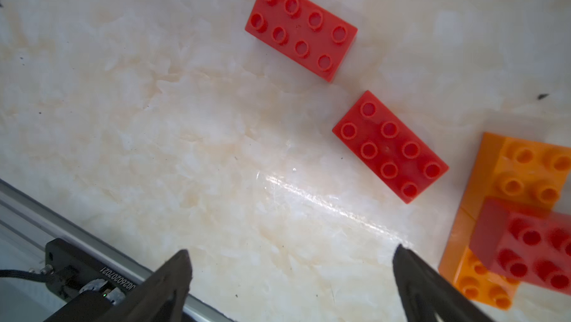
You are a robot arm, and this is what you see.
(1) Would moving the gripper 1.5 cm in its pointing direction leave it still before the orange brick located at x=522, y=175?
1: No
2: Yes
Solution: 2
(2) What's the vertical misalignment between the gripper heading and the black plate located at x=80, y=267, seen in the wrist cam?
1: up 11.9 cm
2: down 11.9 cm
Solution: 2
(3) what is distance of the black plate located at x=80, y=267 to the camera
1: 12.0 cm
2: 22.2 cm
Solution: 2
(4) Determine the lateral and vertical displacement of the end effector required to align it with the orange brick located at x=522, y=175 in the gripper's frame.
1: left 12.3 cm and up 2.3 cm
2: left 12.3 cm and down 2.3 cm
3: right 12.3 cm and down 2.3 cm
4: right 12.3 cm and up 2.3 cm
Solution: 4
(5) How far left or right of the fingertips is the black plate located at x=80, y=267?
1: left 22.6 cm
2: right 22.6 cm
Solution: 1
